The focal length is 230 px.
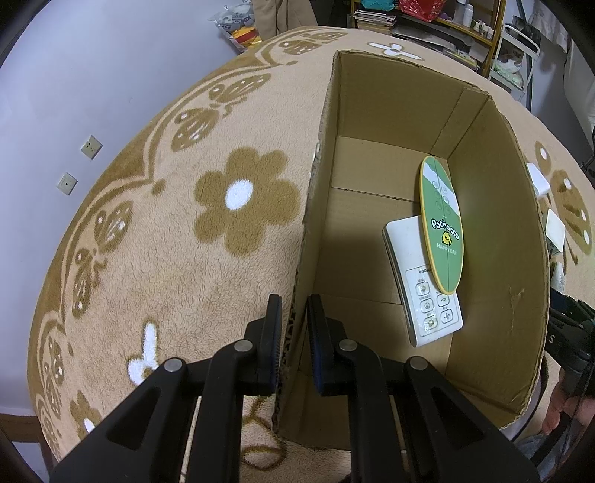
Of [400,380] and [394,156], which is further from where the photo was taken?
[394,156]

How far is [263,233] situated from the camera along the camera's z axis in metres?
0.20

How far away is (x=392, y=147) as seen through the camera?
0.22 meters

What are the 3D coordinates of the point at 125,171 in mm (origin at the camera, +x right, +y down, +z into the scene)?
(-273, -115, 283)

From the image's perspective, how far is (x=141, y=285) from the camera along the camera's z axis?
0.667ft

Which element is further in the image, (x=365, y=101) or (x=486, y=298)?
(x=365, y=101)

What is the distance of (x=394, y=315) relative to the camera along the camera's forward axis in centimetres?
16.8

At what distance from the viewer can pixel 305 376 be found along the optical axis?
157 millimetres

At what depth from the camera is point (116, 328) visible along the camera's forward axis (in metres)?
0.19

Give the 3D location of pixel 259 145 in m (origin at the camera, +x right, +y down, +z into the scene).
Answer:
(-0.040, -0.109, 0.240)

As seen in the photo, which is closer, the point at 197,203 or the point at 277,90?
the point at 197,203

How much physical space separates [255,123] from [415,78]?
0.632 feet

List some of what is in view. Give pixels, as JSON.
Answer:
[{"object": "cardboard box", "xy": [495, 282]}]

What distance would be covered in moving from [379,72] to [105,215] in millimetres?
386

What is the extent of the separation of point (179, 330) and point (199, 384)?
0.15m

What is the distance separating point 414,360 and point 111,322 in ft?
0.95

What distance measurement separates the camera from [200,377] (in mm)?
65

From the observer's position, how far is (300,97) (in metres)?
0.26
